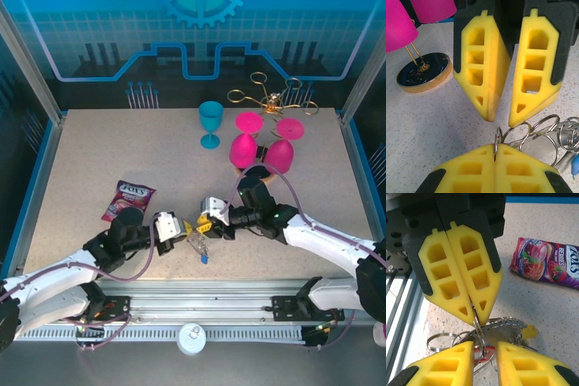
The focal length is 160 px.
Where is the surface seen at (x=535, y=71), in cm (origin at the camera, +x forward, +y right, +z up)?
(8.3, 2.8, 1.4)

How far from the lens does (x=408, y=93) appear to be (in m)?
0.417

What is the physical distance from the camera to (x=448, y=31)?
63.7 cm

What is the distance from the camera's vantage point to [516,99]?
3.48 inches

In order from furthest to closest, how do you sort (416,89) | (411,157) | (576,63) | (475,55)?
1. (416,89)
2. (576,63)
3. (411,157)
4. (475,55)

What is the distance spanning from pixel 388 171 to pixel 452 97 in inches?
7.03

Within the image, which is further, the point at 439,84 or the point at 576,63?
the point at 439,84

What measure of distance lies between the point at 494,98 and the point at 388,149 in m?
0.294

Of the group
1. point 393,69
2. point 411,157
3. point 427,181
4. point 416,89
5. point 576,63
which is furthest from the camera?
point 393,69

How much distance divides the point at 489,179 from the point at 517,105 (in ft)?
0.144

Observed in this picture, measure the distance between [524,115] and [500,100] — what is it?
0.232 metres

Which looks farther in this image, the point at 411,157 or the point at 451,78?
the point at 451,78

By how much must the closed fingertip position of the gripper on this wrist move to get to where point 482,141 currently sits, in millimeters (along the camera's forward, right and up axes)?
(176, -8, -43)

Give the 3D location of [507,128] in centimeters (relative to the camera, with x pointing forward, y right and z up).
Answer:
(27.4, 4.4, -5.6)

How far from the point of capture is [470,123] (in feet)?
0.986

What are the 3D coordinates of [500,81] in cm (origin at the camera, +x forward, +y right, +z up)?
(11.5, 1.3, 1.1)

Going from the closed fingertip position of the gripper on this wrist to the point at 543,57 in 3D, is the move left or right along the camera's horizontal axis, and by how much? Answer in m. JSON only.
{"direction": "right", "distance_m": 0.025}

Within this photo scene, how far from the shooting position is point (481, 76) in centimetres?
10.4

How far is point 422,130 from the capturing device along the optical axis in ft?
1.047

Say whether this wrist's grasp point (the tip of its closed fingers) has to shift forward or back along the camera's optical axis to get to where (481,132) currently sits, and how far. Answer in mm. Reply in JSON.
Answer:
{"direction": "forward", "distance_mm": 189}

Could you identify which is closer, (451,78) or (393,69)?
(451,78)

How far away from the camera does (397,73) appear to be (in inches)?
19.70

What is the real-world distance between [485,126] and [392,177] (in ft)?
0.571

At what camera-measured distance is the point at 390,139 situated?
0.324 metres

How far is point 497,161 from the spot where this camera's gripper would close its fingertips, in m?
0.023

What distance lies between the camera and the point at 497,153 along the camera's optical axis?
0.078m

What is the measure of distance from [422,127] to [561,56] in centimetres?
30.7
